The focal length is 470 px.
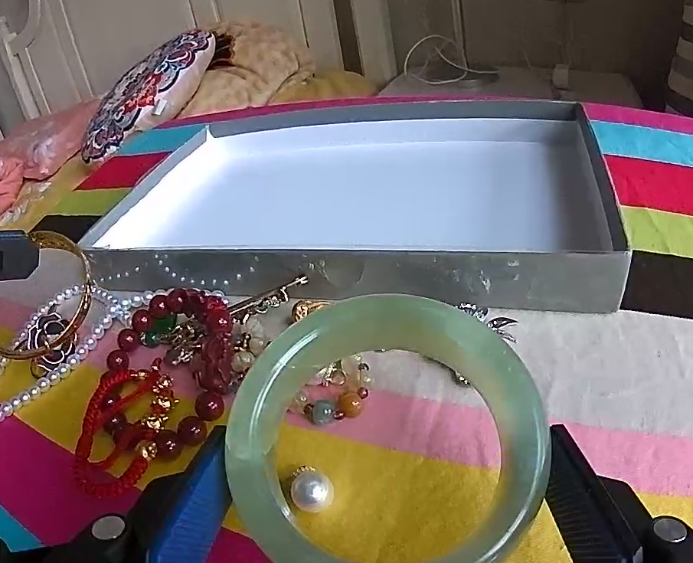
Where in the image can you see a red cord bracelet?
(109, 420)

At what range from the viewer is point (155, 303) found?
219 mm

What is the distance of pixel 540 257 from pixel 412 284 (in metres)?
0.06

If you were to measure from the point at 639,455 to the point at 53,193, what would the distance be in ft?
3.96

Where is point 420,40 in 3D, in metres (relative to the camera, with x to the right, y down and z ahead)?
(0.148, -0.518, 0.914)

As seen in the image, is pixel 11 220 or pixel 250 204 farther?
pixel 11 220

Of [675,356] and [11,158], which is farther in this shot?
[11,158]

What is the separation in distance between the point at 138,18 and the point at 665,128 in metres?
1.37

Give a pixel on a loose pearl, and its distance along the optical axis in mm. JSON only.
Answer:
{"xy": [312, 489], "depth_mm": 138}

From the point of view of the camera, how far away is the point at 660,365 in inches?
6.03

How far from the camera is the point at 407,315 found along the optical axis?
0.12 m

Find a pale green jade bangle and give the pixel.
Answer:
(263,413)

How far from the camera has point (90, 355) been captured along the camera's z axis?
0.23 meters

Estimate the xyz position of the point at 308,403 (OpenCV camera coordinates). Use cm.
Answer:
(-1.4, 4.5, 17.1)

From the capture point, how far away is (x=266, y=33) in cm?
100.1

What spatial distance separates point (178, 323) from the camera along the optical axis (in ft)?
0.71

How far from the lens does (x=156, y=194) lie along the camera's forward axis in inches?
12.50

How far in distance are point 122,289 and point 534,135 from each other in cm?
28.4

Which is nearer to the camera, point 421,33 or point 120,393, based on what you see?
point 120,393

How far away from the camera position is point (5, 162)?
1036 millimetres
